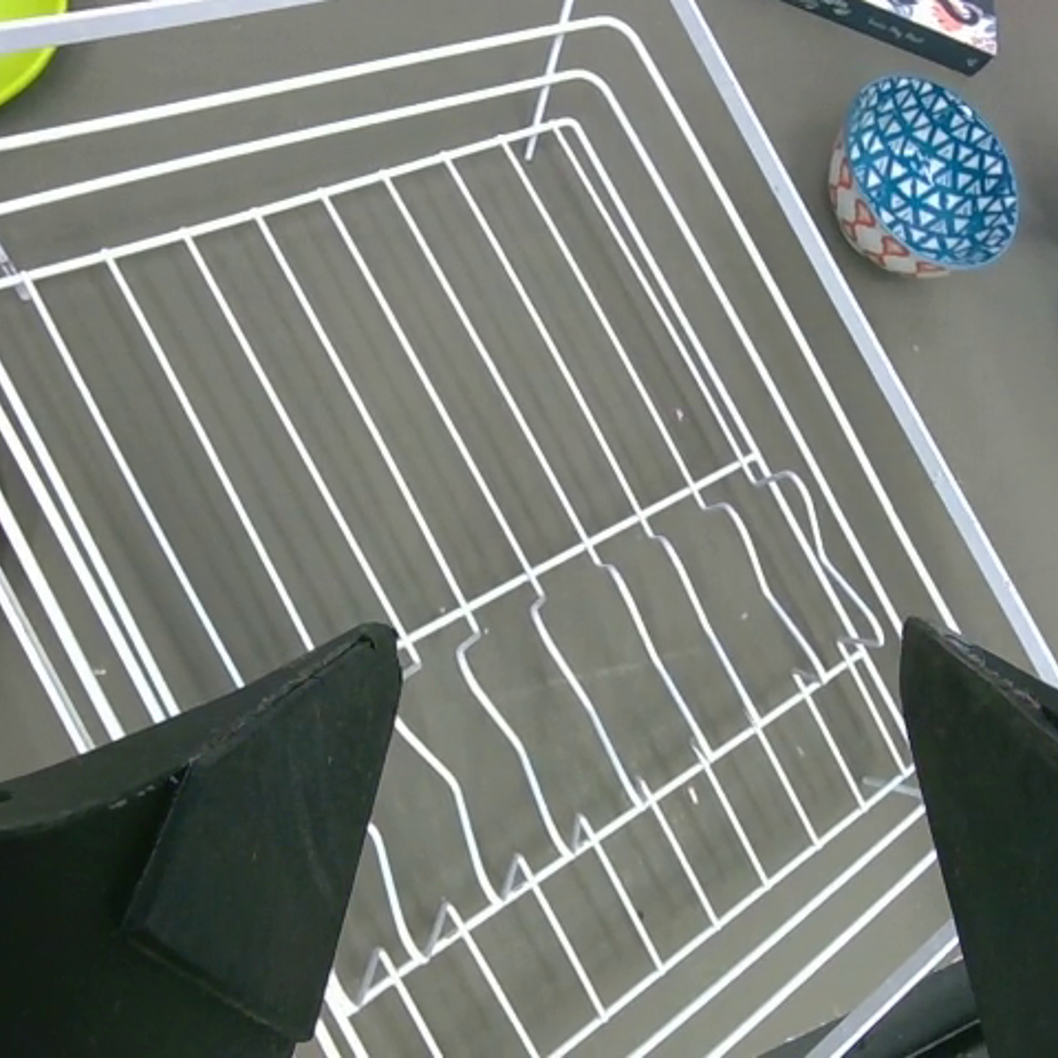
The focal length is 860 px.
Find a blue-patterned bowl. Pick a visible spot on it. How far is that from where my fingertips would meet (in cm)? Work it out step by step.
Where the fingertips would meet: at (645, 641), depth ≈ 14.9 cm
Blue-patterned bowl: at (924, 197), depth ≈ 50.3 cm
Forward = object depth - fingertip depth = 50.3 - 14.9 = 35.4 cm
Right of the fingertips ≈ 16.6 cm
Down from the fingertips ≈ -21.5 cm
Straight-line distance = √(forward² + right² + down²) = √(35.4² + 16.6² + (-21.5)²) = 44.6 cm
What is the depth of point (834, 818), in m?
0.421
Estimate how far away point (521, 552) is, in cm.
39.0
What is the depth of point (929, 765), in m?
0.132
